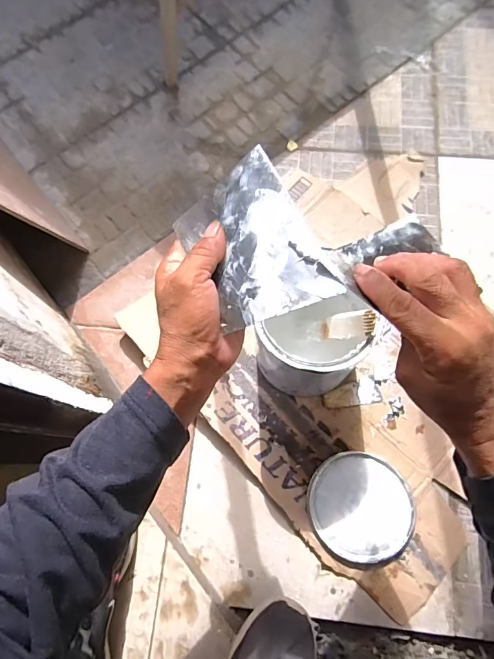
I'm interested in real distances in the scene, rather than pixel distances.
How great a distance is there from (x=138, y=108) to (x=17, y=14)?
1.660ft

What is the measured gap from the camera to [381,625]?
60.8cm

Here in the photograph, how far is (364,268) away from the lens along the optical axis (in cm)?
30.8

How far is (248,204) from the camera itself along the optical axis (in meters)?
0.347

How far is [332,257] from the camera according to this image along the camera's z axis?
31.6 cm

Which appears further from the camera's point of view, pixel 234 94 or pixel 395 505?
pixel 234 94

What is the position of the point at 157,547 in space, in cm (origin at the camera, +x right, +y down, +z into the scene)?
(-13.1, 31.9, 61.1)

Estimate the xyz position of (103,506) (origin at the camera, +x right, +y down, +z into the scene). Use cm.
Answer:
(-10.0, 12.3, 29.2)

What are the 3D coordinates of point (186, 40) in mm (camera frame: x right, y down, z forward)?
(-142, -680, 986)

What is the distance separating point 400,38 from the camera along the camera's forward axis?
949mm

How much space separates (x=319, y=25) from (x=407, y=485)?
0.999 metres

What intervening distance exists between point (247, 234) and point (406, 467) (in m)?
0.500

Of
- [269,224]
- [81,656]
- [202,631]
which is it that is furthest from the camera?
[202,631]

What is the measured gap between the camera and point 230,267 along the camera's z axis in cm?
33.9

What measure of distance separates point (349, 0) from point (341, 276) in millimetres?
1035

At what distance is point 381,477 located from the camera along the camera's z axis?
641 mm

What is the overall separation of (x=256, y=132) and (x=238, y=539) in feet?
2.532

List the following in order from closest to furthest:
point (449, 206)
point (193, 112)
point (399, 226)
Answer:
point (399, 226)
point (449, 206)
point (193, 112)

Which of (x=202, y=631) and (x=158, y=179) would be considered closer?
(x=202, y=631)

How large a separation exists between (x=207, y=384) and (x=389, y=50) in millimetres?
964

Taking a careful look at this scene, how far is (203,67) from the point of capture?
95.7 centimetres

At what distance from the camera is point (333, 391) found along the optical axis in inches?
27.25

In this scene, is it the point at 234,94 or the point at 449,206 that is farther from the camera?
the point at 234,94
